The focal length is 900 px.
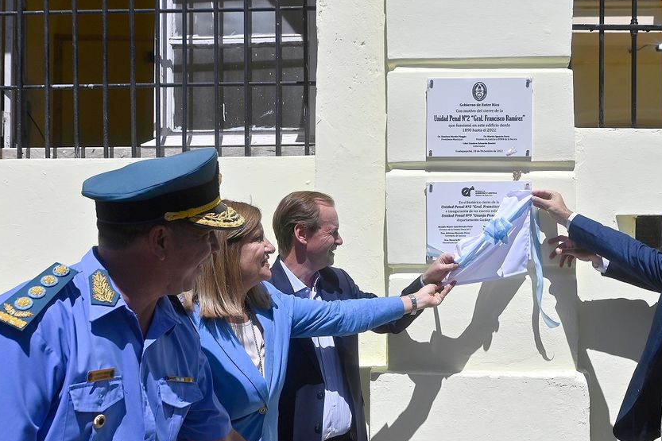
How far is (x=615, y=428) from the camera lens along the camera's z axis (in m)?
3.11

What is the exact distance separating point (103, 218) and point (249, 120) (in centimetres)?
245

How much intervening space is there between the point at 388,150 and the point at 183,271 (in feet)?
5.44

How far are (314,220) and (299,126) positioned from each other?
1396 mm

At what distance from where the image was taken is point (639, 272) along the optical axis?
10.8ft

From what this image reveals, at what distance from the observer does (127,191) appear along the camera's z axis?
2.05 metres

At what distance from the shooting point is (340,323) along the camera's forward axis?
3111mm

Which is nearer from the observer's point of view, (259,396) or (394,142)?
(259,396)

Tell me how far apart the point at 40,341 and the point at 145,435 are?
1.08 feet

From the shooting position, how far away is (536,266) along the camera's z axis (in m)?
3.48

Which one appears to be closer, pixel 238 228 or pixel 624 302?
pixel 238 228

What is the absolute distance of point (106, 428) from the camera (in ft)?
6.34

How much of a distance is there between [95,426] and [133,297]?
1.06ft

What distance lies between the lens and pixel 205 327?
2671 mm

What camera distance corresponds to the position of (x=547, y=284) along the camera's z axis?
3.51m

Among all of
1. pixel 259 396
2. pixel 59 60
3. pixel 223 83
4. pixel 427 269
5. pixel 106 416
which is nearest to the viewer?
pixel 106 416

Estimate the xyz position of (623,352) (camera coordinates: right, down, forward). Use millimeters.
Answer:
(1216, 549, 3620)

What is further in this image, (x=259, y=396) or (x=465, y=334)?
(x=465, y=334)

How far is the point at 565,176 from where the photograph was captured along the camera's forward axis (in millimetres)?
3515

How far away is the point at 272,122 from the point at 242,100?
22 cm

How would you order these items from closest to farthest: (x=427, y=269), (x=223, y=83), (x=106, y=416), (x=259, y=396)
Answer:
(x=106, y=416) < (x=259, y=396) < (x=427, y=269) < (x=223, y=83)

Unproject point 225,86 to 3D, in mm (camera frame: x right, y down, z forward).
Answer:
(-532, -682, 4660)

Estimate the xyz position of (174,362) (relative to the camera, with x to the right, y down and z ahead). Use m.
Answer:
(-0.38, 0.35, 2.22)
